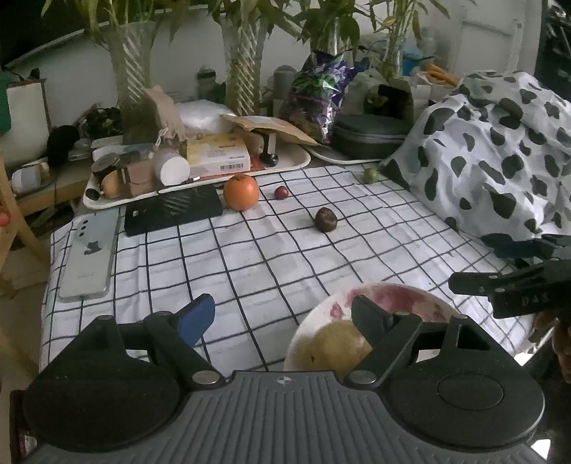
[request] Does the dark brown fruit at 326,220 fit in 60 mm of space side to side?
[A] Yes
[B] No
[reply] A
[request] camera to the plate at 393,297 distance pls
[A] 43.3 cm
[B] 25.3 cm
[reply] B
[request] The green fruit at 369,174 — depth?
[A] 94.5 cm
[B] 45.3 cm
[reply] B
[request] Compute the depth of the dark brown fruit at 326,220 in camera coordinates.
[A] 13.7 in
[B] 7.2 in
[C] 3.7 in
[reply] A
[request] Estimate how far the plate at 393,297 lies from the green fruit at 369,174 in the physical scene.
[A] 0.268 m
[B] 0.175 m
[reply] A
